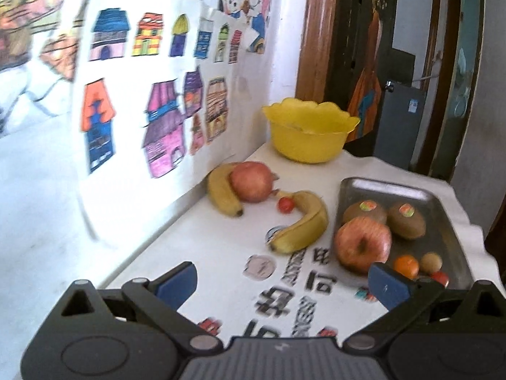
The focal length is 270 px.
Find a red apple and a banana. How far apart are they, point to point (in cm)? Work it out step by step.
Red apple: at (363, 241), depth ≈ 29.2 cm
Banana: at (309, 228), depth ≈ 34.0 cm
Offset across the image ≈ 5.9 cm
Depth offset = 34.0 - 29.2 = 4.8 cm
Total distance = √(offset across the image² + depth offset²) = √(5.9² + 4.8²) = 7.6 cm
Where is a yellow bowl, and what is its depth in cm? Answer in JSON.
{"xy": [301, 138], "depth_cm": 54.9}
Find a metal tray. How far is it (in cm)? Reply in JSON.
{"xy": [440, 239], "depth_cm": 36.7}
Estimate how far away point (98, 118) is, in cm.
19.7
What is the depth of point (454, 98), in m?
1.968
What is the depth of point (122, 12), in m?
0.172
